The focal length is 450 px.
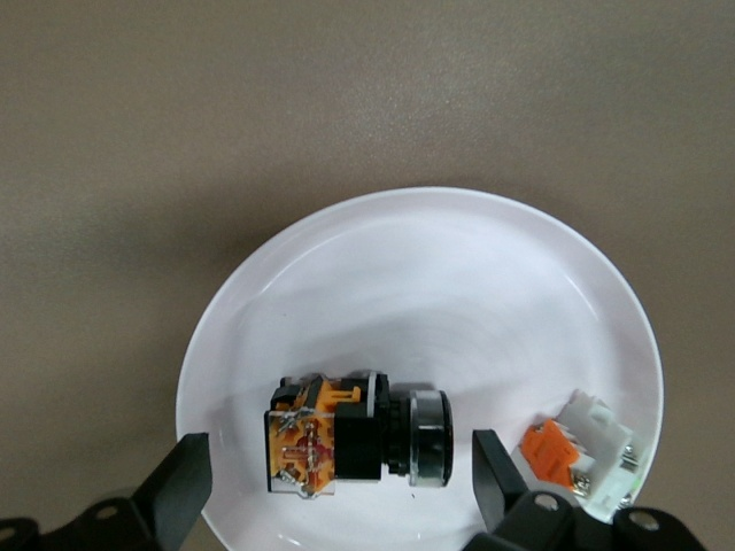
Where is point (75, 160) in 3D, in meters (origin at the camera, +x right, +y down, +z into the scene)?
(-0.106, -0.042, 0.159)

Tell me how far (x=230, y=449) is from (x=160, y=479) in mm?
64

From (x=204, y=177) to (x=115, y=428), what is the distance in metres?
0.112

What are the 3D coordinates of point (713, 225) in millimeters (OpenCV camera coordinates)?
(135, -20, 173)

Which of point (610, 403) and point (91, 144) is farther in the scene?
point (610, 403)

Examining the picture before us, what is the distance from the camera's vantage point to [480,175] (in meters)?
0.166

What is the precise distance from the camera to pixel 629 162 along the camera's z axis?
166mm

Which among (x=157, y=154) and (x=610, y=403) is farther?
(x=610, y=403)

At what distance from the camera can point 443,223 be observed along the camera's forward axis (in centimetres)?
16.3

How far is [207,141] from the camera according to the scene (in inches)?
6.26

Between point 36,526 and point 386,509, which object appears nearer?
point 36,526

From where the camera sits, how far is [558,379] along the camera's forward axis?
18.2 cm

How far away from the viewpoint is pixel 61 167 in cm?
15.9

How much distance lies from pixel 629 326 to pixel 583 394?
3.4 centimetres

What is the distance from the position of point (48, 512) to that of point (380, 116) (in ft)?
0.713

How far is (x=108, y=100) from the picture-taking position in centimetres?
15.5

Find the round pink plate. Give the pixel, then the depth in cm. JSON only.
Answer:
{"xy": [438, 263], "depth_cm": 16.9}

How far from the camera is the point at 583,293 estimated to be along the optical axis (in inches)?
6.67
